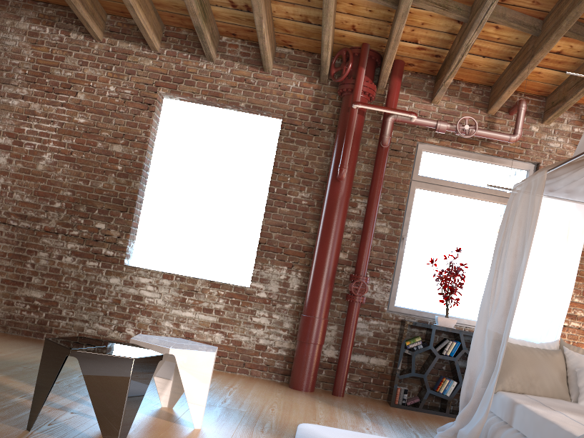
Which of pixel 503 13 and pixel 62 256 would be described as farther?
pixel 62 256

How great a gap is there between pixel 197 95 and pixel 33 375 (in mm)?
3233

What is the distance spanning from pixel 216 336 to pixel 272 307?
0.63 m

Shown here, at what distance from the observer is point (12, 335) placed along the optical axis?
6388 mm

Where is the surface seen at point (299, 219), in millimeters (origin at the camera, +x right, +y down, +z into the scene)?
(76, 3, 6461)

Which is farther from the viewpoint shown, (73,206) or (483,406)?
(73,206)

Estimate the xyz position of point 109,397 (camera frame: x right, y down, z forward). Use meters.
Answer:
(-0.91, 0.90, 3.20)

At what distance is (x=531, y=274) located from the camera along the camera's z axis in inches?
199

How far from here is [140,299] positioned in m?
6.44

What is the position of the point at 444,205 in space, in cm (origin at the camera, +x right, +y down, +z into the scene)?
(160, -14, 651)

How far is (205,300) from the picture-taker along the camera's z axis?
21.0ft

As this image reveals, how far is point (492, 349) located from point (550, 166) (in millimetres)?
1432

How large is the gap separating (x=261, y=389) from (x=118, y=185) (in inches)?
101

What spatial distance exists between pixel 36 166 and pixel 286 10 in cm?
297

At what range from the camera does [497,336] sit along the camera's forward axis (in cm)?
465

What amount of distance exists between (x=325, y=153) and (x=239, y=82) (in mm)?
1147

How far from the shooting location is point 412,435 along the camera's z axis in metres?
4.78

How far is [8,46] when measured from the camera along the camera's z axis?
6.78 metres

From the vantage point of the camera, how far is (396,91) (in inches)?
249

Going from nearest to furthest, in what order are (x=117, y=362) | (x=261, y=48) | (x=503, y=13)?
1. (x=117, y=362)
2. (x=503, y=13)
3. (x=261, y=48)

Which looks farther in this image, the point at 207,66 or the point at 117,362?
the point at 207,66

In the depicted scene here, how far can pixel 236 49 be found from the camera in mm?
6681

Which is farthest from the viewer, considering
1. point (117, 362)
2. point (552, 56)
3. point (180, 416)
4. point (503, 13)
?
point (552, 56)
